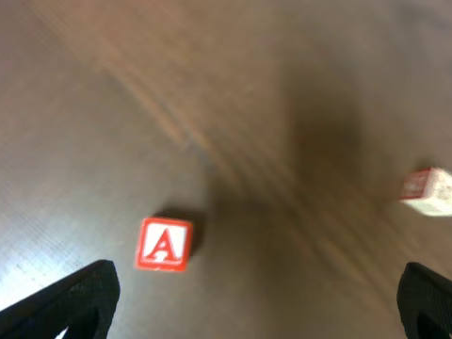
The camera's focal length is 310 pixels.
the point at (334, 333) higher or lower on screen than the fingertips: lower
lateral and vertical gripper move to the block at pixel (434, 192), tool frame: right: 144 millimeters, then down: 51 millimeters
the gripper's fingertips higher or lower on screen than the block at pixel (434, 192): lower
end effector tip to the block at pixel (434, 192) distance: 207 millimeters
